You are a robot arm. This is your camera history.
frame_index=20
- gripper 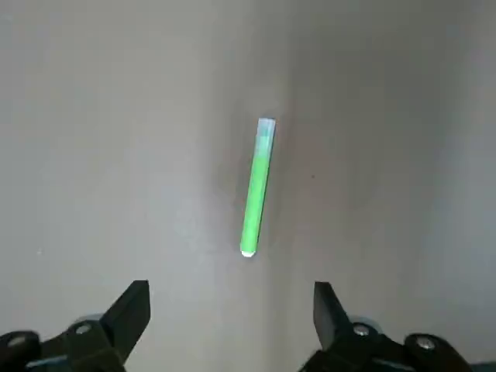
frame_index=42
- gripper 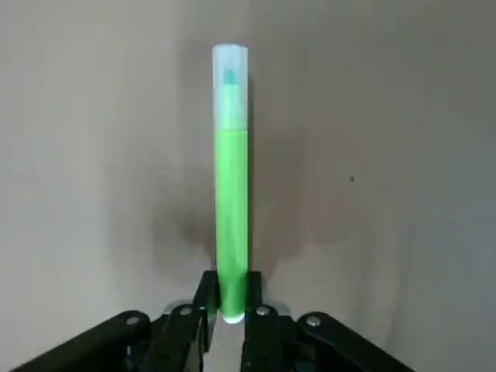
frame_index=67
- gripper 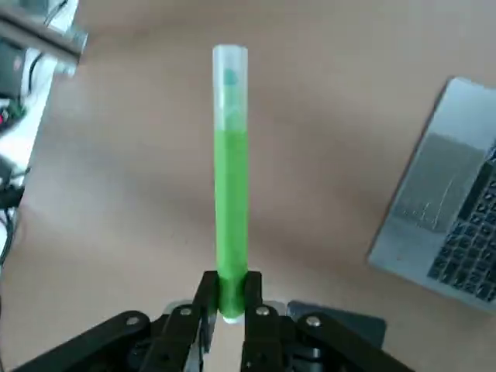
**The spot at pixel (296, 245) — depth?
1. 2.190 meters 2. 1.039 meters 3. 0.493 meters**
3.

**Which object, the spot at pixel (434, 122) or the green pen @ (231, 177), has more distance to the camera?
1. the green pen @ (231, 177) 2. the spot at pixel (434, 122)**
2.

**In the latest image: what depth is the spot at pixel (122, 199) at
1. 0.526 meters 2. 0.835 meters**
1.

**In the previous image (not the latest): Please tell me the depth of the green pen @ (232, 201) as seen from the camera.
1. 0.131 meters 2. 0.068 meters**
1.

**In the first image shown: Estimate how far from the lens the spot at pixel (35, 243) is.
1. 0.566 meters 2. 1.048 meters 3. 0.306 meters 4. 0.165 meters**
3.

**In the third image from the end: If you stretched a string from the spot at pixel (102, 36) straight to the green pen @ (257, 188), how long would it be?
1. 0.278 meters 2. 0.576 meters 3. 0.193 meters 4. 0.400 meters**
3.

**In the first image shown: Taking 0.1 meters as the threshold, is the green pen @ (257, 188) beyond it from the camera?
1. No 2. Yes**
2.

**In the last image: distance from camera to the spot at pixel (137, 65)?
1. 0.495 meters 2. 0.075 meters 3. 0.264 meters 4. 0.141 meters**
1.

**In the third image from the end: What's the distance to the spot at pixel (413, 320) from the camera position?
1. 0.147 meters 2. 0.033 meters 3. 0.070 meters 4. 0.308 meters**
4.

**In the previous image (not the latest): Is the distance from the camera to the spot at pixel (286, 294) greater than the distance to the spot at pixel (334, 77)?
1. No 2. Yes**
2.

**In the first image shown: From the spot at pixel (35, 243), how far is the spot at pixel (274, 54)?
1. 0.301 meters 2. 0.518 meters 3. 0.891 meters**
1.

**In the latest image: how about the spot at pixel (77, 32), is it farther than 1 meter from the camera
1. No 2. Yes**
1.

